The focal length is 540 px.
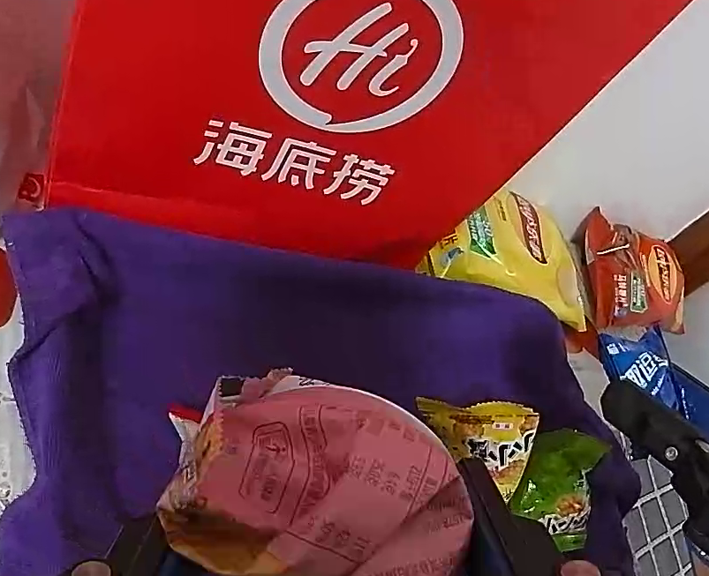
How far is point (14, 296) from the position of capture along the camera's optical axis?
9.12 inches

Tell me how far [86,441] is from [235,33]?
16.8cm

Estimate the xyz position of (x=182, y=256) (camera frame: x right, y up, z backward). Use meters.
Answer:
(-0.085, 0.017, -0.262)

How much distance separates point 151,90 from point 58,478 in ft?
0.504

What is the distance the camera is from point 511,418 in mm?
268

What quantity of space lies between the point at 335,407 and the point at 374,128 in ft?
0.579

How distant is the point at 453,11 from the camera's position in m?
0.195

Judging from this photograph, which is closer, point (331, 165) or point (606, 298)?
point (331, 165)

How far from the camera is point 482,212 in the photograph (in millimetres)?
392

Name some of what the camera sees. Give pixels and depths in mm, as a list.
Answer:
- pink snack packet (335, 504): 81 mm
- purple cloth (255, 328): 287 mm

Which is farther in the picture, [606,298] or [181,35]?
[606,298]

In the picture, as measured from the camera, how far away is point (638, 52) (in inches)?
8.42

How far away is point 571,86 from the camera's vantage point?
0.762 feet

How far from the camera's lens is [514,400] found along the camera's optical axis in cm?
36.0

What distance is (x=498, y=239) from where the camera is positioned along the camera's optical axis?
39.1cm

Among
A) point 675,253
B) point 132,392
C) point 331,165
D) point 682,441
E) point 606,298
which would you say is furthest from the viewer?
point 675,253

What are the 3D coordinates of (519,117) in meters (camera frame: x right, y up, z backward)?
(0.080, 0.084, -0.248)

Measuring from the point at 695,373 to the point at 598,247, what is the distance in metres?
0.269
